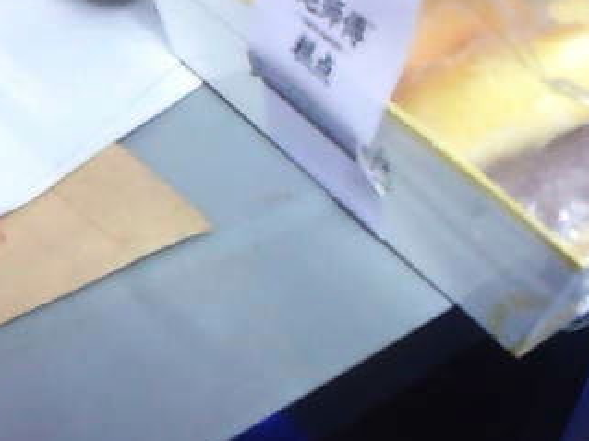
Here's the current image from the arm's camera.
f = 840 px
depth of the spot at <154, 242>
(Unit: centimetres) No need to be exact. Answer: ~16 cm
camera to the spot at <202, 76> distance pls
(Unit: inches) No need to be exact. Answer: ~8 in
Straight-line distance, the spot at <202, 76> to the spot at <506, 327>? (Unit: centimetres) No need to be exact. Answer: ~10 cm
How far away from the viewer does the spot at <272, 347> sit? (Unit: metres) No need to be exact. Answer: ~0.15 m
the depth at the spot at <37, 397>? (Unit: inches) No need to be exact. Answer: ~5 in
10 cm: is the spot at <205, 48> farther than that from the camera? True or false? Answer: True
